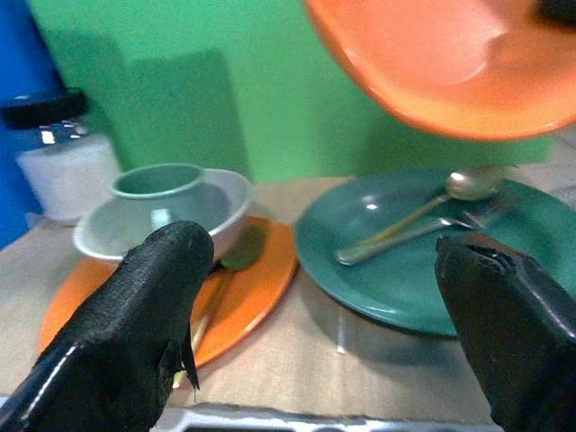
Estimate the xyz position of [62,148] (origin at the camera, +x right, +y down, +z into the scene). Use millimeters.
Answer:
(-252, -78, 405)

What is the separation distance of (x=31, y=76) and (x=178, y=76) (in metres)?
0.182

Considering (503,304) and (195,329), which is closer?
(503,304)

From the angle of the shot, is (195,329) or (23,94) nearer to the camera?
(195,329)

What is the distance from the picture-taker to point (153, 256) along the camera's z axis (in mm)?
74

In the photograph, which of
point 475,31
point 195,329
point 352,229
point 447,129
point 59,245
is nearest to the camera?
point 447,129

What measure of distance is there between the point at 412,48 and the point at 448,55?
0.82 inches

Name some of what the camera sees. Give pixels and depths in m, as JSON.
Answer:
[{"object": "spoon", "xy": [424, 209], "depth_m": 0.330}]

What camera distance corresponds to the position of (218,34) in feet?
1.300

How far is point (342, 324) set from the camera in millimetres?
259

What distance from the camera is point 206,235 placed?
0.313ft

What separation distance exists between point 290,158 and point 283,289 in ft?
0.714

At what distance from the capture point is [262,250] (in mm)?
332

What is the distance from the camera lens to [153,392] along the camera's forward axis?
69mm

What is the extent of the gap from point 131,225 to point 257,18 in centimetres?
25.6

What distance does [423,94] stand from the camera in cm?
17.5

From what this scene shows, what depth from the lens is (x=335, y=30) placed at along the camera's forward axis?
5.91 inches

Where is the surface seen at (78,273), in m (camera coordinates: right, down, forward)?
(-0.193, 0.050, 0.335)
